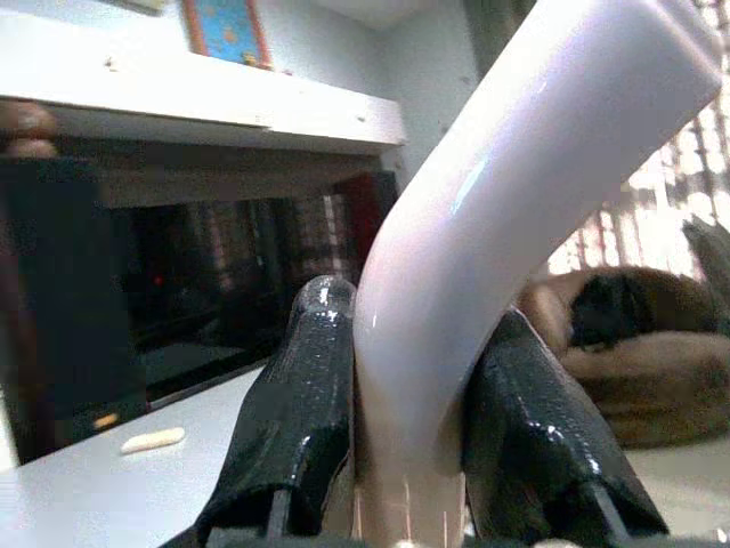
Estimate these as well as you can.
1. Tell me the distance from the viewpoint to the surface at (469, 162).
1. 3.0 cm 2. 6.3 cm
2. 6.3 cm
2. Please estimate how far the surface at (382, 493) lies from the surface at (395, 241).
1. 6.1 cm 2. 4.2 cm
2. 4.2 cm
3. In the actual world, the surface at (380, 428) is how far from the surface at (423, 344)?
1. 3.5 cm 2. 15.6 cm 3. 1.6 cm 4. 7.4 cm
3. 1.6 cm
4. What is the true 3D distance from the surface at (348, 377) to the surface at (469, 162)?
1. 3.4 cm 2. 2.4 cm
1. 3.4 cm
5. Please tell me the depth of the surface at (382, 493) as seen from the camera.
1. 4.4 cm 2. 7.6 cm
2. 7.6 cm
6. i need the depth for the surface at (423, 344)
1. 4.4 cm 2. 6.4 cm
2. 6.4 cm
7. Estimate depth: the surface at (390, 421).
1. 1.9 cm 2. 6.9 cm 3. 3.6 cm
2. 6.9 cm
